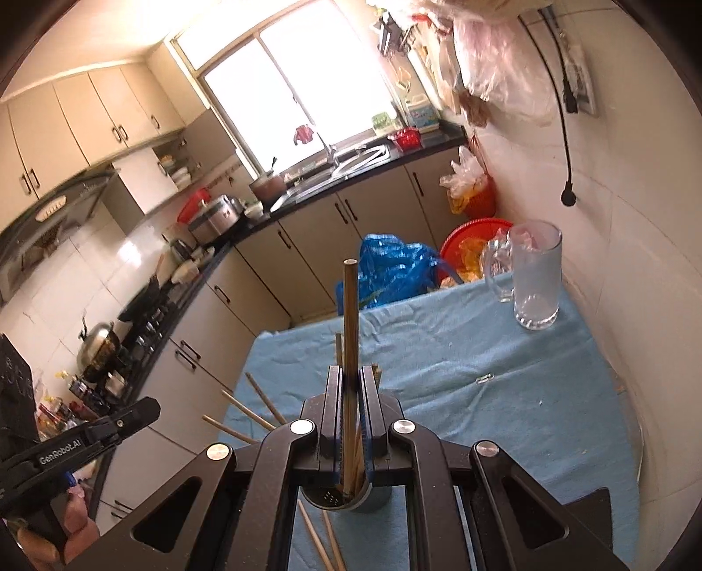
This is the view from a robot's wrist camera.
From the lens, point (x=474, y=181) is about 36 inches away.
Measured from the camera, point (x=558, y=260) is 11 inches away.
Between point (x=240, y=130) and point (x=437, y=288), the one closer to the camera is point (x=437, y=288).
The depth at point (x=479, y=265) is 30 inches.
